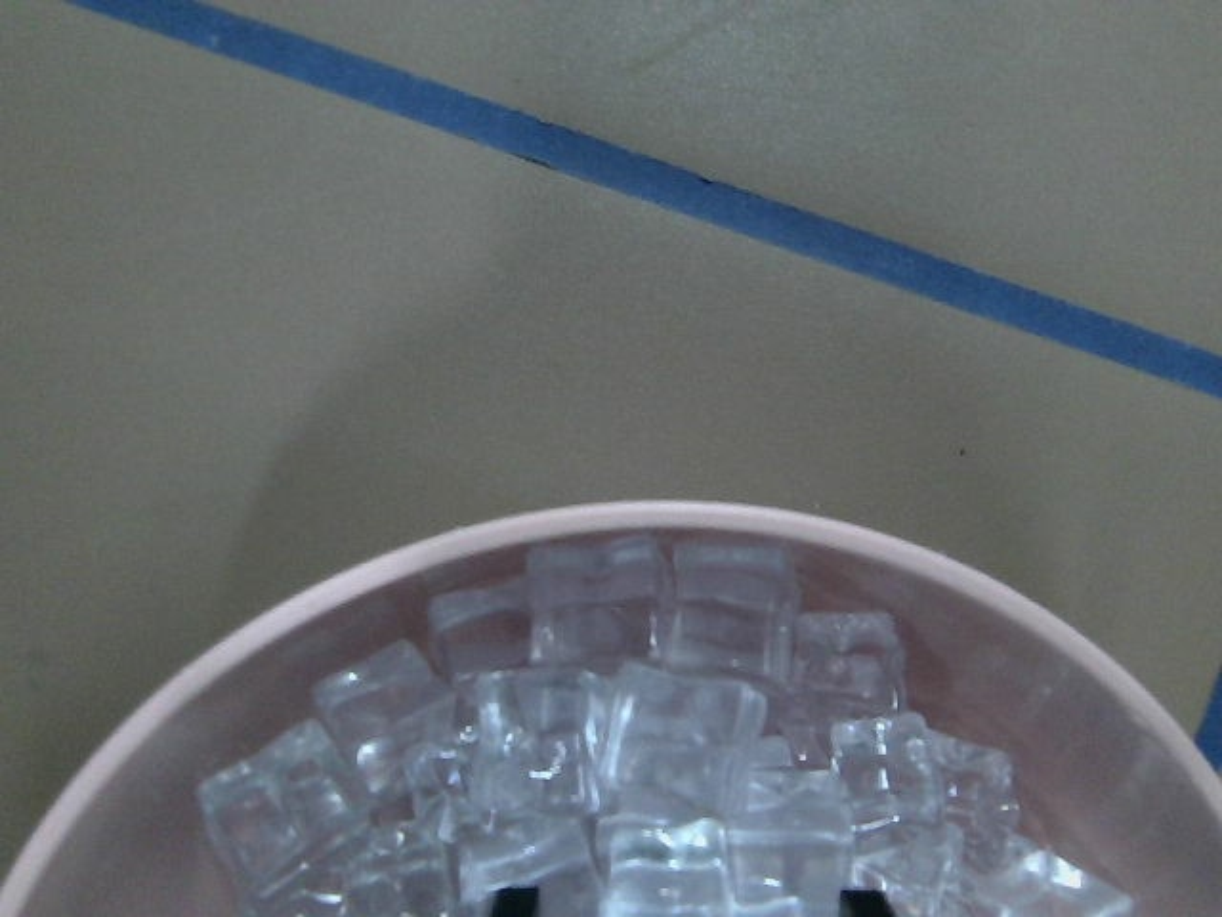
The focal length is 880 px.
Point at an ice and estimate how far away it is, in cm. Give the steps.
Position in the image: (600, 597)
Endpoints: (532, 609), (668, 602)
Size in pixels = sqrt((668 - 532)^2 + (609 - 602)^2) = 136 px
Physical size: about 2.5 cm
Distance = focal length * physical size / size in pixels = 880 * 2.5 / 136 = 16.2 cm
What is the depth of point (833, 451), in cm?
21.9
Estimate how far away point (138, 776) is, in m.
0.127
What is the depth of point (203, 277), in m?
0.208
